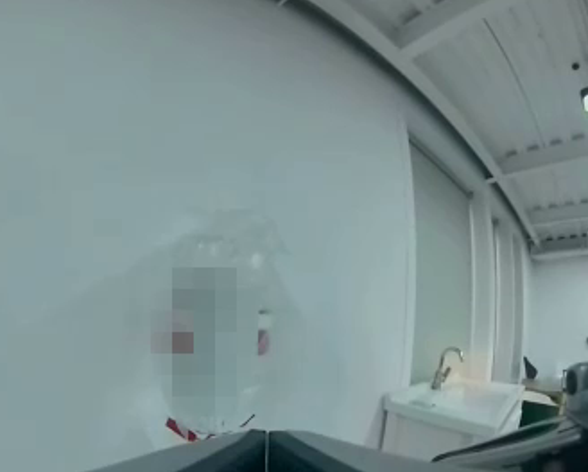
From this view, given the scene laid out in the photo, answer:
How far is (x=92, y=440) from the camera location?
45.1cm

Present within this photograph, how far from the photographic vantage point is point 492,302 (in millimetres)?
2414

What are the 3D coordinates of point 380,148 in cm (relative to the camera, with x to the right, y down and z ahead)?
(47.0, -48.5, 148.5)

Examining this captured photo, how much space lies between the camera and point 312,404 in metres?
0.858

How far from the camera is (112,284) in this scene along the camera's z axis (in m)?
0.600

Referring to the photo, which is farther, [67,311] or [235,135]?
[235,135]

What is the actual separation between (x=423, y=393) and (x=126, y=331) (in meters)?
1.417

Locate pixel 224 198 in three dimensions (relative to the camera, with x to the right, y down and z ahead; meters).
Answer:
(-0.214, -0.123, 0.851)

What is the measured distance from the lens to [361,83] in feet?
5.019

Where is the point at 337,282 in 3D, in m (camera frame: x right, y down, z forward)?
(0.174, 0.179, 1.057)

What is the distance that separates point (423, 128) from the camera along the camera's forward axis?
204.0 centimetres

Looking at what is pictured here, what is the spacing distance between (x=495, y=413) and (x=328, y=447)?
1.450 metres

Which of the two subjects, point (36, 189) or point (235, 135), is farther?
point (235, 135)

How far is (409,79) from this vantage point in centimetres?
173.6

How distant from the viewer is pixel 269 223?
25.90 inches

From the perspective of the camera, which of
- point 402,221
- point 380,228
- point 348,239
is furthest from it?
point 402,221

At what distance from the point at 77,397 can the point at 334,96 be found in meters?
1.563

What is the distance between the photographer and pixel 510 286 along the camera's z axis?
118.25 inches

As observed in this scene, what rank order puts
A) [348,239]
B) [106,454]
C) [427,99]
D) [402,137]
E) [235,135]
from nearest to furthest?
[106,454] < [235,135] < [348,239] < [402,137] < [427,99]

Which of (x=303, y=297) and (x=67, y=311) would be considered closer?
(x=67, y=311)

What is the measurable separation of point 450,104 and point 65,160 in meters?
2.307

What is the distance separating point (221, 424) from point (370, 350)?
804mm

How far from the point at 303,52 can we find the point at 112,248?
49.23 inches
